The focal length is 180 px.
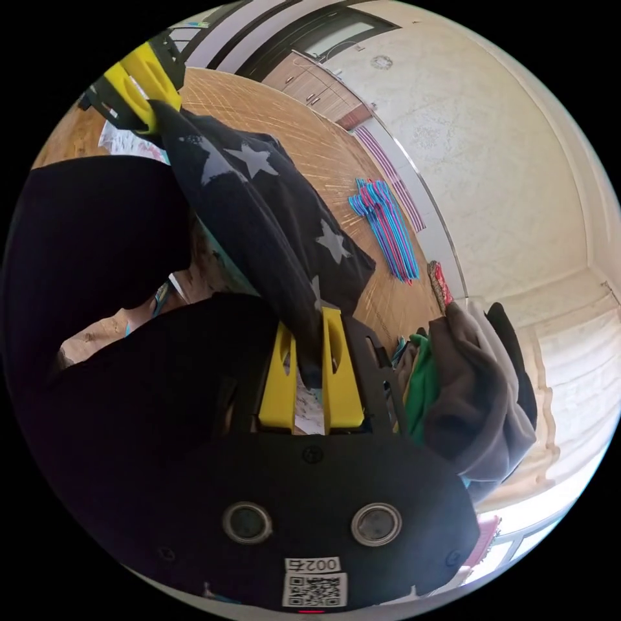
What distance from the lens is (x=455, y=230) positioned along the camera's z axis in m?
1.452

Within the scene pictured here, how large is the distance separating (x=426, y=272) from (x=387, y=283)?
132.1cm

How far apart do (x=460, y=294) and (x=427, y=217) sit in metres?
1.006

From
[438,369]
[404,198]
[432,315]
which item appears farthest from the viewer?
[404,198]

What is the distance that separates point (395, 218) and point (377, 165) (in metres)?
1.581

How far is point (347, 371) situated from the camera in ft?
0.252

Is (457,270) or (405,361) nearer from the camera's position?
(405,361)

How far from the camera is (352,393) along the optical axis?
2.69 inches

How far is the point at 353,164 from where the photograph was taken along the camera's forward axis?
754 millimetres

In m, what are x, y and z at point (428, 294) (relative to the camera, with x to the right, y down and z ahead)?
(0.898, -0.157, 1.229)

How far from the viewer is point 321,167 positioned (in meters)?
0.427

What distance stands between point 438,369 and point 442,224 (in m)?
2.057

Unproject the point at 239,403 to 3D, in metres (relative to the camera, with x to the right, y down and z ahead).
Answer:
(-0.028, 0.034, 0.062)

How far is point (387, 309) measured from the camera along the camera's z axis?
48.9 cm

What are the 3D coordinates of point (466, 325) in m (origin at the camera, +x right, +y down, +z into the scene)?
(0.228, 0.017, 0.212)

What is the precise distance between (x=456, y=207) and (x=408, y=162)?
67.2 centimetres

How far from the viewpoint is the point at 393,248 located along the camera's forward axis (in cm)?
52.9

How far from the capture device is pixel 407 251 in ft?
1.610

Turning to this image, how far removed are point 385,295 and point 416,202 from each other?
172.7cm

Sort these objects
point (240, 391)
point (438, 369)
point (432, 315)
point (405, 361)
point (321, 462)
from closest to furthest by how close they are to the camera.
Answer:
point (321, 462)
point (240, 391)
point (438, 369)
point (405, 361)
point (432, 315)

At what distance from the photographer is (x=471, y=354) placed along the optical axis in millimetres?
167

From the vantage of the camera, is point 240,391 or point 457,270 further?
point 457,270

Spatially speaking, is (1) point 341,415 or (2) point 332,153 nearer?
(1) point 341,415
